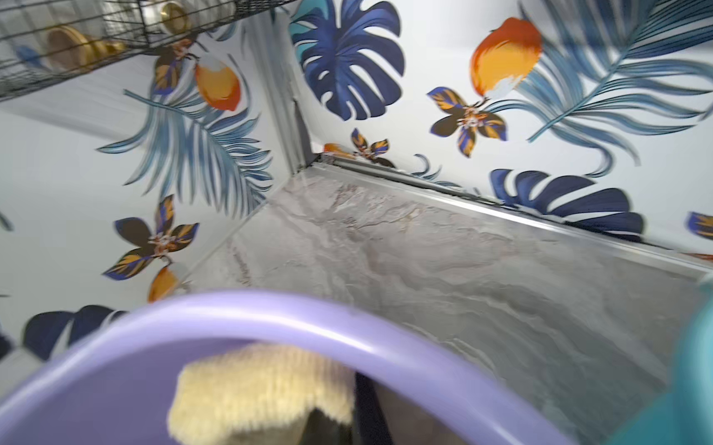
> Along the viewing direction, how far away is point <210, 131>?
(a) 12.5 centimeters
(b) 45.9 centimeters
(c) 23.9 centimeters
b
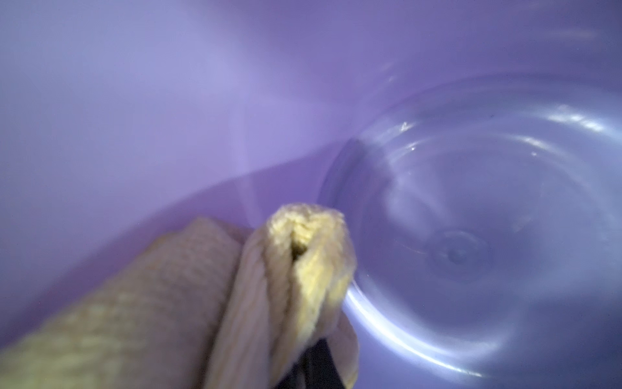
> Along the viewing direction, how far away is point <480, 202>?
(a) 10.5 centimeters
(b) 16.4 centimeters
a
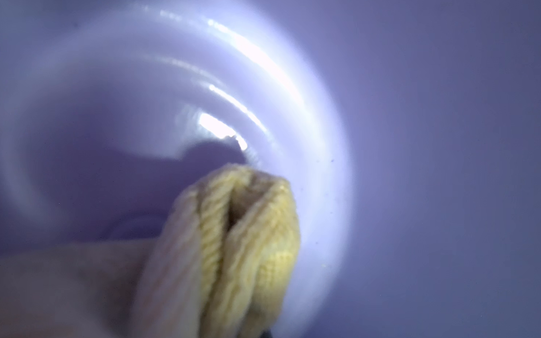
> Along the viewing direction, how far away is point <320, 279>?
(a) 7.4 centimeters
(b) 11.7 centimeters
b
